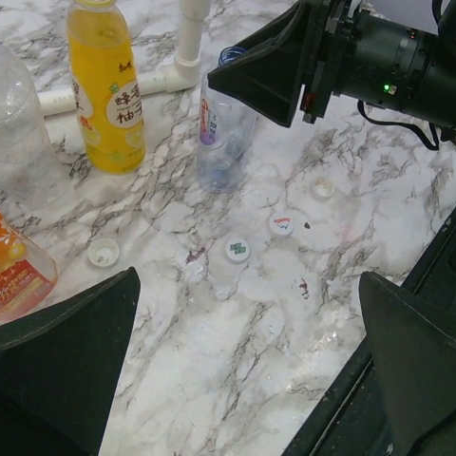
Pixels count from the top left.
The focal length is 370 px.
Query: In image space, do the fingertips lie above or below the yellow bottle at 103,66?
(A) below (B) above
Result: A
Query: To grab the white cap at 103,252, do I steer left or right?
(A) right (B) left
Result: B
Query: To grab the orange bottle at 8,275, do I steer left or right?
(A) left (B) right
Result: A
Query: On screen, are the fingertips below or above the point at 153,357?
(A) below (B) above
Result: B
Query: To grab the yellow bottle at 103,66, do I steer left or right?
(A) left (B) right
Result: A
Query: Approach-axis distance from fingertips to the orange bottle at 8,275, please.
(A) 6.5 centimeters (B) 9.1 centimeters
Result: A
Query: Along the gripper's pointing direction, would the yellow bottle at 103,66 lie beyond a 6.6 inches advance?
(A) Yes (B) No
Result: A
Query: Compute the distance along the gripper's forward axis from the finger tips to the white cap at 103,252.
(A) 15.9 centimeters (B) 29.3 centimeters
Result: A
